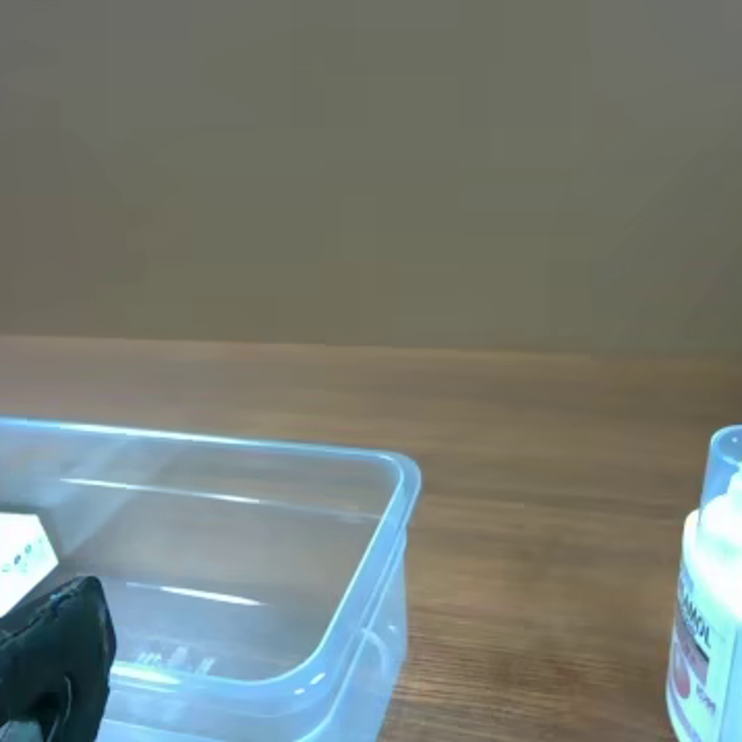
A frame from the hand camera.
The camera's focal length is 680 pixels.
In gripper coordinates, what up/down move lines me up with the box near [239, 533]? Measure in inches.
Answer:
down: 5.7 in
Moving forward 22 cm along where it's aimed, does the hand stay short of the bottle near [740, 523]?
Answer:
no
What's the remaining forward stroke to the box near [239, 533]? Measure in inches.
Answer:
roughly 7.8 in
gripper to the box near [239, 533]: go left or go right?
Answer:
left
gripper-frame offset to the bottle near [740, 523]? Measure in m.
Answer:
right: 0.096 m; down: 0.069 m; forward: 0.110 m
